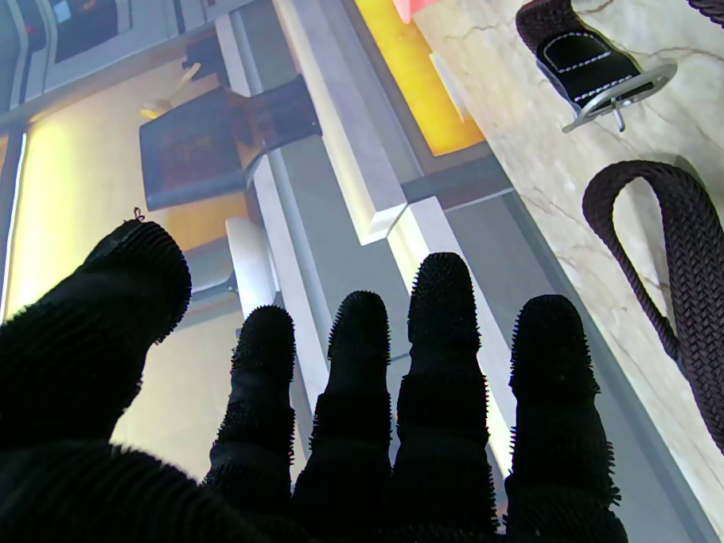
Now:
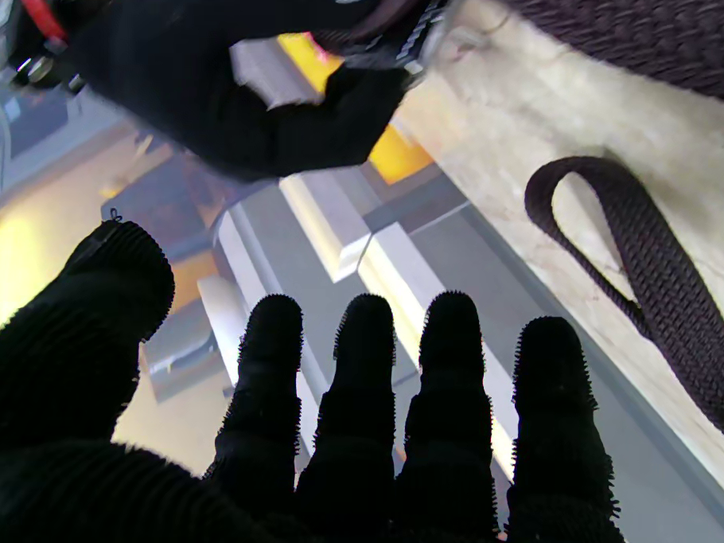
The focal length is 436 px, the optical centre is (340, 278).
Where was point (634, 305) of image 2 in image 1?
[667, 322]
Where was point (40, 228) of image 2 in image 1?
[77, 139]
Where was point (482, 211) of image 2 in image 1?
[525, 200]
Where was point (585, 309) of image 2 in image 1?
[610, 317]
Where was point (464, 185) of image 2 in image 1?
[511, 170]
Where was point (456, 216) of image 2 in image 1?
[497, 200]
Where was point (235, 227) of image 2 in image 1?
[272, 172]
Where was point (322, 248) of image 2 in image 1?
[355, 209]
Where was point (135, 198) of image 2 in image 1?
[176, 124]
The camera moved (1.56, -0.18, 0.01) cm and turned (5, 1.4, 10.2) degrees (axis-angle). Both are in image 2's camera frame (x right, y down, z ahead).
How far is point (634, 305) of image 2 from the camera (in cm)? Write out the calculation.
Match in image 1: (667, 322)
Lens distortion: small
With the camera's turn undone = (667, 322) rotated by (-5, -1.4, -10.2) degrees = (659, 302)
Disparity in x = 659 - 634 = 25 px
Pixels from centre = 659 - 340 = 319 px
Depth = (focal length * move right - pixels from centre * move ahead) / disparity = (436 * 1.56 - 319 * 0.01) / 25 = (680.16 - 3.19) / 25 = 676.97 / 25 = 27.1 cm
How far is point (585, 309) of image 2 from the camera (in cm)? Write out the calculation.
Match in image 1: (610, 317)
Lens distortion: small
With the camera's turn undone = (610, 317) rotated by (-5, -1.4, -10.2) degrees = (603, 307)
Disparity in x = 603 - 585 = 18 px
Pixels from centre = 603 - 340 = 263 px
Depth = (focal length * move right - pixels from centre * move ahead) / disparity = (436 * 1.56 - 263 * 0.01) / 18 = (680.16 - 2.63) / 18 = 677.53 / 18 = 37.6 cm
